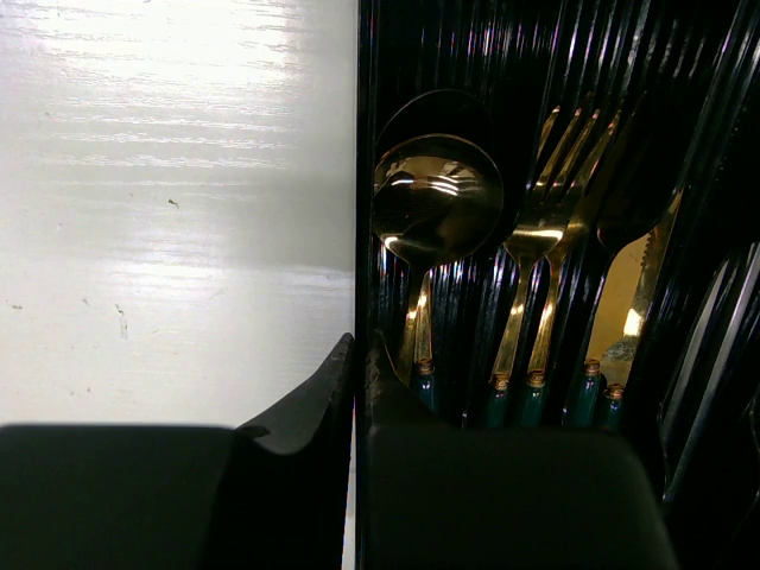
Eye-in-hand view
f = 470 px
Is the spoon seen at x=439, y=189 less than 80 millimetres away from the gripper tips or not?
Yes.
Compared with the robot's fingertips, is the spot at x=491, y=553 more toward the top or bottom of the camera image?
Bottom.
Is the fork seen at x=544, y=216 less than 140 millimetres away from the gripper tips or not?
Yes.
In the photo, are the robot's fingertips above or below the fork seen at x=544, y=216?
Below.
